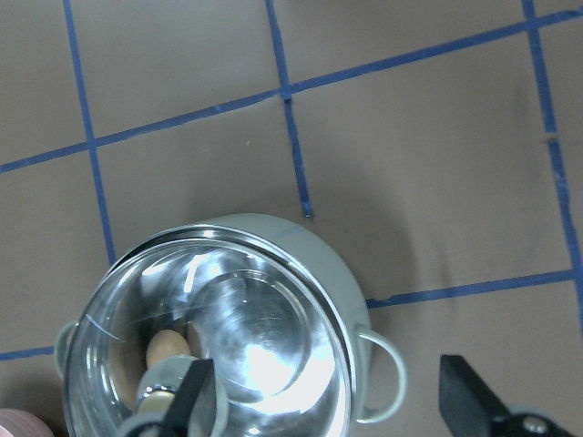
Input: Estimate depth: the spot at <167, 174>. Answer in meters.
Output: 0.484 meters
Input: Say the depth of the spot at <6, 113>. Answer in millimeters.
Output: 532 millimeters
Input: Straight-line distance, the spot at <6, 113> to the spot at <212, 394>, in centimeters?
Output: 54.6 centimeters
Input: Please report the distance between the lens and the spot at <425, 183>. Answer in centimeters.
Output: 42.1 centimeters
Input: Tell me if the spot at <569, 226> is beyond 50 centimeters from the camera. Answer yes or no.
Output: no
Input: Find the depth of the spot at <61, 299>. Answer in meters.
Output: 0.525 meters
